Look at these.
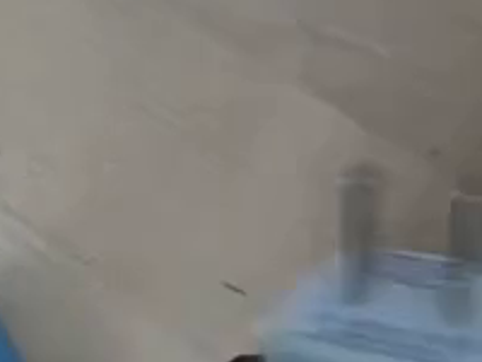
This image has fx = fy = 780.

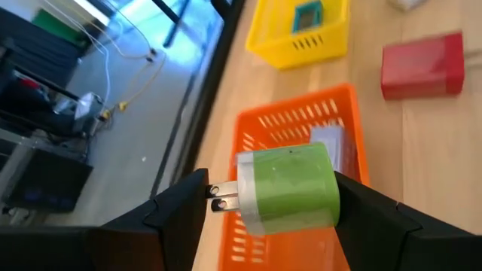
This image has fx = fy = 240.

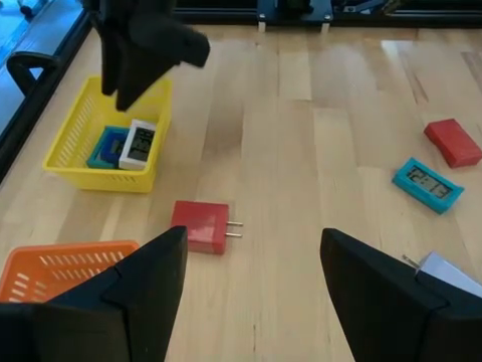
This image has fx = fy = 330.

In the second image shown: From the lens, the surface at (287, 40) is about 26cm away.
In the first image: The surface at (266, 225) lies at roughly 11cm from the camera.
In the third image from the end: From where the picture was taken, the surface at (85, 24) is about 11cm away.
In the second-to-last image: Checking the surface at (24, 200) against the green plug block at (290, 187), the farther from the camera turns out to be the surface at (24, 200).
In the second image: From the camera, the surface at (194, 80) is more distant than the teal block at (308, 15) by 174cm.
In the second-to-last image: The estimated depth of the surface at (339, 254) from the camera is 19cm.
